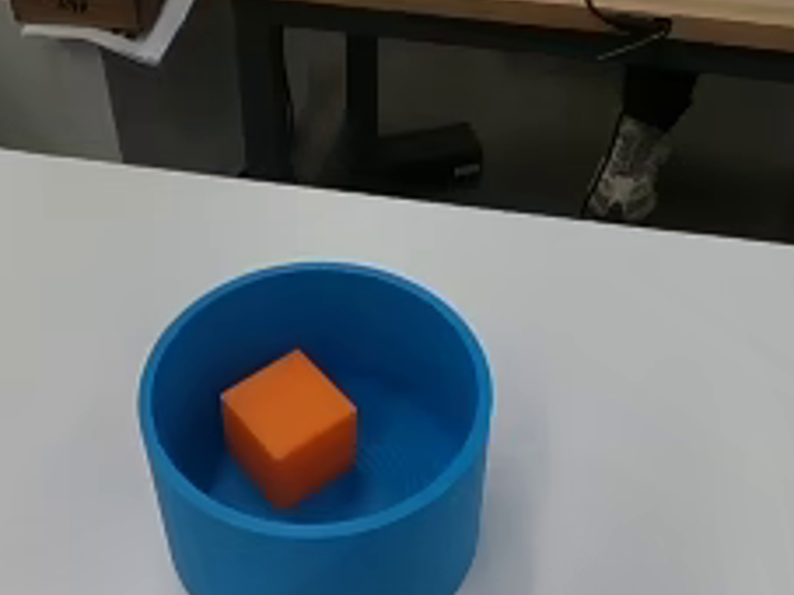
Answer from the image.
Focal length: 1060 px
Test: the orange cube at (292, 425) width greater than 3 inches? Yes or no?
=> no
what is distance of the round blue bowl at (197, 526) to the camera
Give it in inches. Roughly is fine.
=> 18
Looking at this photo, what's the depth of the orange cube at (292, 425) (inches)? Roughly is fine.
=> 21
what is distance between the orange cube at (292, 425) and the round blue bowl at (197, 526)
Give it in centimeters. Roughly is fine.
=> 9
